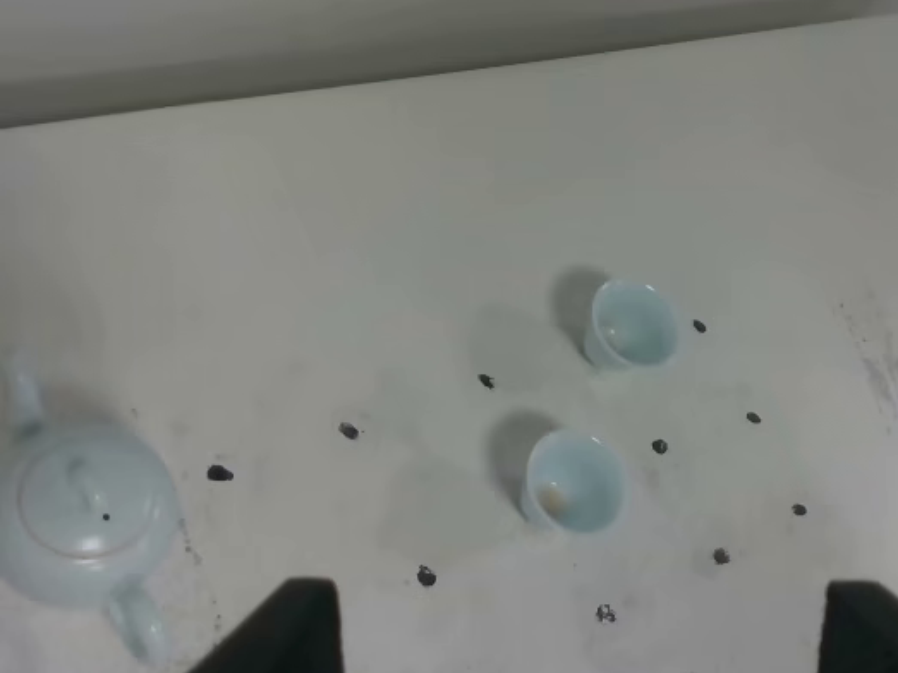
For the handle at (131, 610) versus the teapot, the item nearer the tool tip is the teapot.
